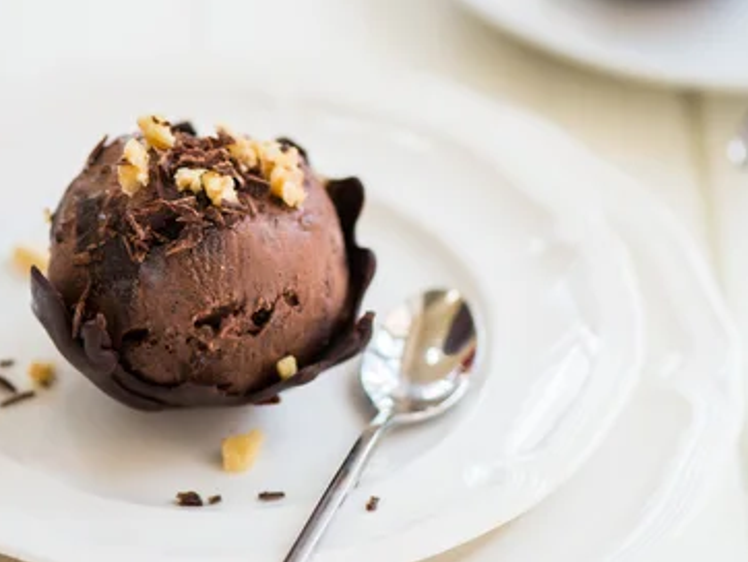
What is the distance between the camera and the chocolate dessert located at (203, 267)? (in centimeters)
Roughly 49.8 cm.
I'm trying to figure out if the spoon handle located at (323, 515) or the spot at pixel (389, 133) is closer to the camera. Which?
The spoon handle located at (323, 515), by the look of it.
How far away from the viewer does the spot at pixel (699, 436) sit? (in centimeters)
It's about 51.3 cm away.
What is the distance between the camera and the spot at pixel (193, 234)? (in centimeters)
It's about 49.7 cm away.
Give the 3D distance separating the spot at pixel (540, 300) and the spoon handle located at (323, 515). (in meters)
Around 0.098 m, point to point.
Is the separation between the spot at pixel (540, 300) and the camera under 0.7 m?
Yes
